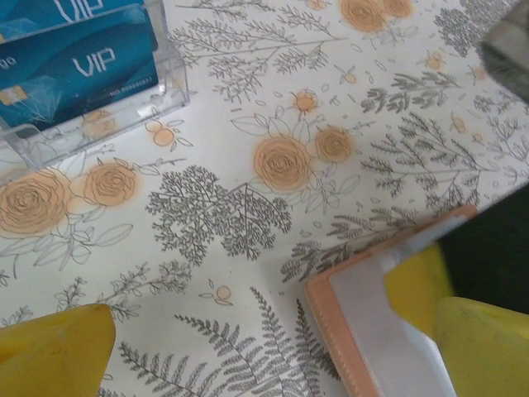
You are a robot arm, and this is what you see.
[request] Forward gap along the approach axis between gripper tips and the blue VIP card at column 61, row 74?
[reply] 107 mm
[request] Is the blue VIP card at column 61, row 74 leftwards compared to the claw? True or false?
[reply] True
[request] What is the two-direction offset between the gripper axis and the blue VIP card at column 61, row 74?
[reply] Left 109 mm, up 58 mm
